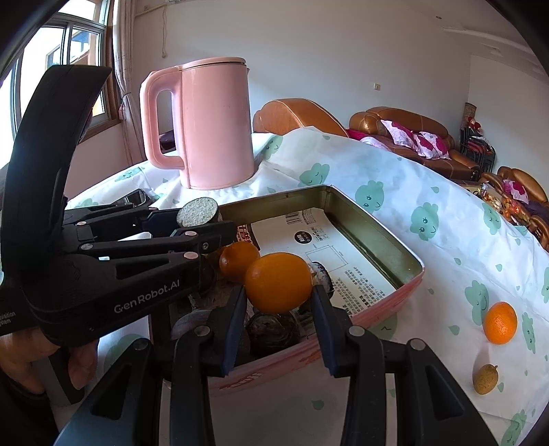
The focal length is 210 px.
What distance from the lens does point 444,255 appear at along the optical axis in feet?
0.676

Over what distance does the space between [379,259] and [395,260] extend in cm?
2.3

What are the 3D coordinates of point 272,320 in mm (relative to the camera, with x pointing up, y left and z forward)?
(-55, 3, 132)

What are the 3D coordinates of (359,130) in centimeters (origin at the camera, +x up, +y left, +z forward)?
(121.7, -94.4, 206.0)

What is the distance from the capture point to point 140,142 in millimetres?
1452

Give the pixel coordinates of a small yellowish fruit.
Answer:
(485, 378)

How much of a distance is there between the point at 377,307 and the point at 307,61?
8.190ft

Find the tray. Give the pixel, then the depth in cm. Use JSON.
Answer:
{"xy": [374, 229], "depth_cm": 18.5}

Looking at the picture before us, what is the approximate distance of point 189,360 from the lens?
57 millimetres

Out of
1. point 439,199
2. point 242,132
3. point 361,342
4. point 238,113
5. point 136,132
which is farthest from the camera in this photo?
point 136,132

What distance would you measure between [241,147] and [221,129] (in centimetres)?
4.7

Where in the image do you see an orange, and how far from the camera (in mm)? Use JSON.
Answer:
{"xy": [278, 281], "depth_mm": 108}

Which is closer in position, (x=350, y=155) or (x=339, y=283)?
(x=339, y=283)

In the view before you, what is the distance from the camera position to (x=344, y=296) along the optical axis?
17.0 centimetres

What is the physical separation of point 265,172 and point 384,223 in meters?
0.197

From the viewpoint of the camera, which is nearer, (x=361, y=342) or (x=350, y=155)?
(x=361, y=342)

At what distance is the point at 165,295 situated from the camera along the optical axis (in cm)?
7.5

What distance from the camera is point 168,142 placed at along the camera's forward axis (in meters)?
1.408

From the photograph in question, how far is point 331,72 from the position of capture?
1789 millimetres

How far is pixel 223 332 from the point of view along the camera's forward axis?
0.075m
